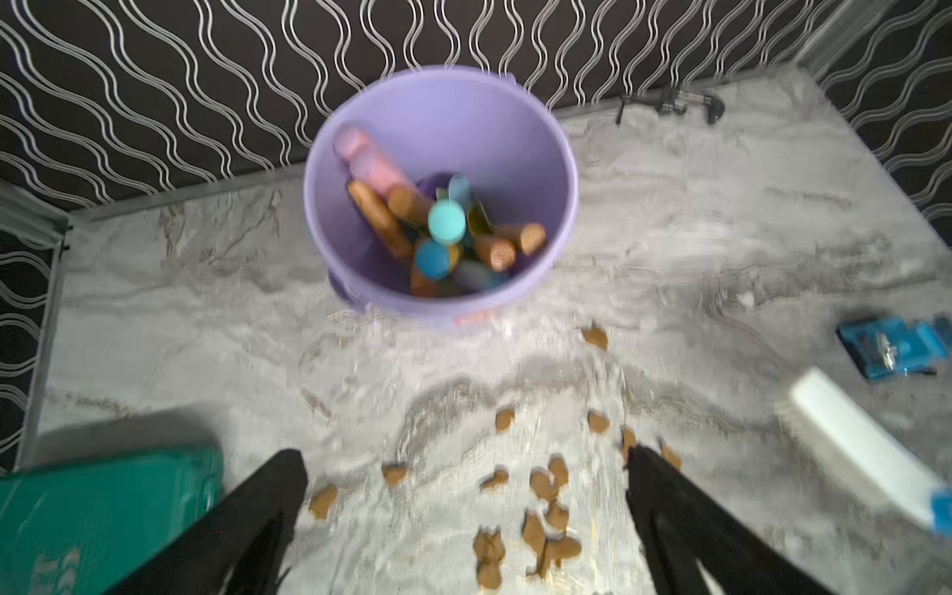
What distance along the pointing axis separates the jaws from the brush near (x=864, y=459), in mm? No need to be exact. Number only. 81
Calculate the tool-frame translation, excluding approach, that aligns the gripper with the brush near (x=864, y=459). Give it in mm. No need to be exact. right: 256, then down: 106
